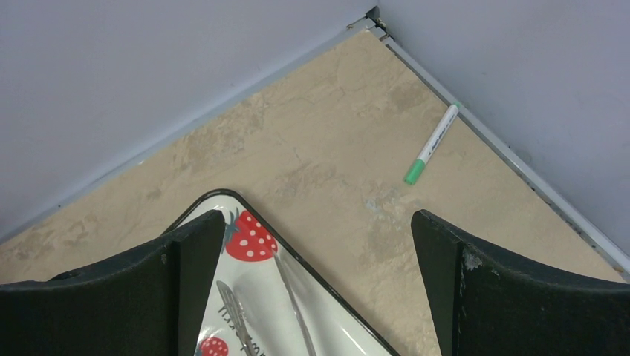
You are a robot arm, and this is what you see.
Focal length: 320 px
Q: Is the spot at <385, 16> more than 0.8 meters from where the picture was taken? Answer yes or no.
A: No
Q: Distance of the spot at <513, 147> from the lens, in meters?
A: 0.398 meters.
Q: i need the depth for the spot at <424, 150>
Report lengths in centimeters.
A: 38.1 centimeters from the camera.
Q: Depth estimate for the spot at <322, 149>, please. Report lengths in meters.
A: Roughly 0.424 meters.
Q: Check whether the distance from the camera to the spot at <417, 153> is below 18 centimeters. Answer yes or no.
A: No
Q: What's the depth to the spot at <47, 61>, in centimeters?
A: It's about 35.5 centimeters away.
